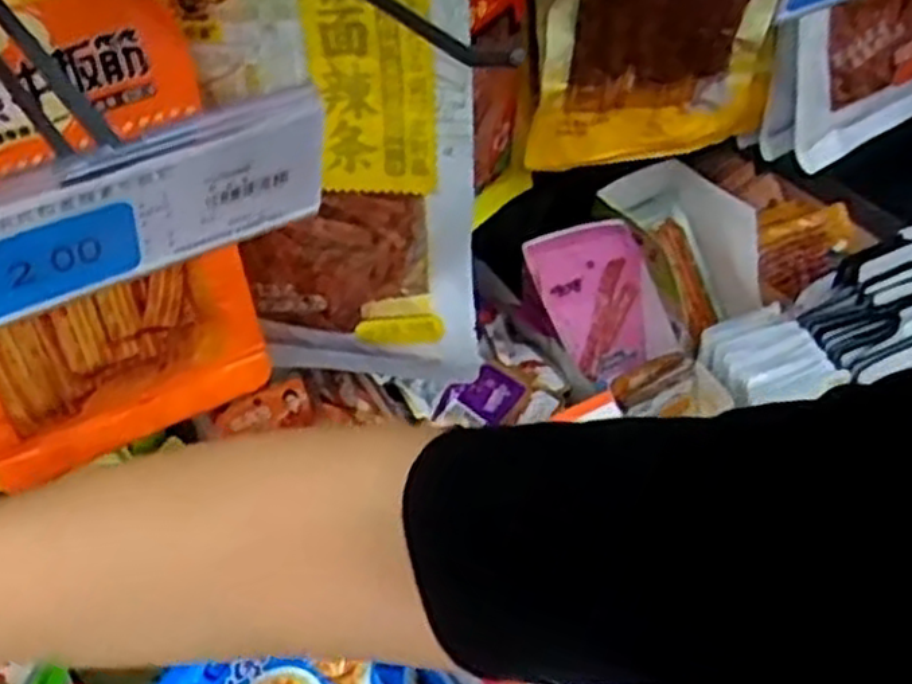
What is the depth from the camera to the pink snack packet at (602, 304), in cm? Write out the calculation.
Edge pixels: (567, 228), (631, 374)
Actual size across the view ≈ 12.4 cm
Size in the image = sqrt((631 - 567)^2 + (374 - 228)^2) = 159 px
Focal length ≈ 990 px
Depth = focal length * actual size / size in the image = 990 * 12.4 / 159 = 77.2 cm
